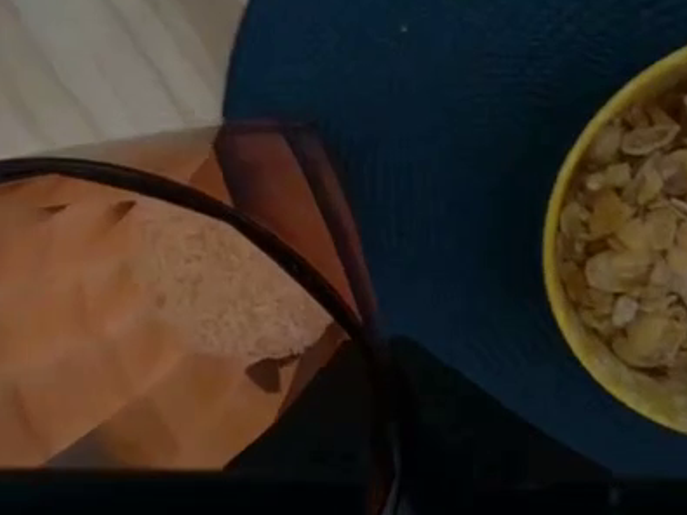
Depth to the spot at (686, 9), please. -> 7.8 in
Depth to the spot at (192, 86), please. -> 9.4 in
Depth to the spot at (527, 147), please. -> 8.5 in
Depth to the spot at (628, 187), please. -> 6.7 in
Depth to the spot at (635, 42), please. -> 8.0 in
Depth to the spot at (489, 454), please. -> 2.4 in
